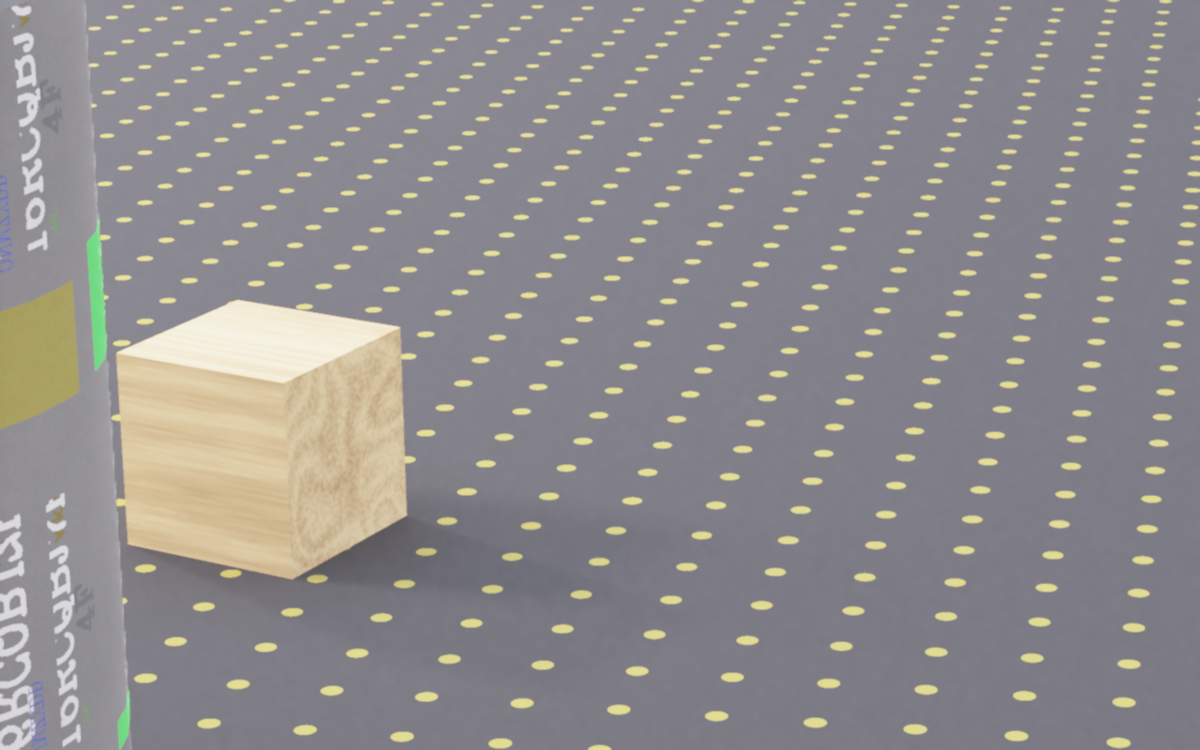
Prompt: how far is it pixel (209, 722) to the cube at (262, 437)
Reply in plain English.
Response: I get 3.1 in.

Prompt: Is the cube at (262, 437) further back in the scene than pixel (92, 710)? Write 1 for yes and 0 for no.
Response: 1

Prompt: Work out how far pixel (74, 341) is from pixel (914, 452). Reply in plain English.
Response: 11.9 in

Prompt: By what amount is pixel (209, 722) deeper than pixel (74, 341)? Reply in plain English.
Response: Something like 5.3 in.

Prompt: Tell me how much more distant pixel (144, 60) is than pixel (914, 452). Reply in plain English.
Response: My estimate is 14.7 in.

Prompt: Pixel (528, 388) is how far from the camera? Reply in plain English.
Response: 31.2 in or so.

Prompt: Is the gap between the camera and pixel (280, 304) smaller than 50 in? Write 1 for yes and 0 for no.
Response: 1

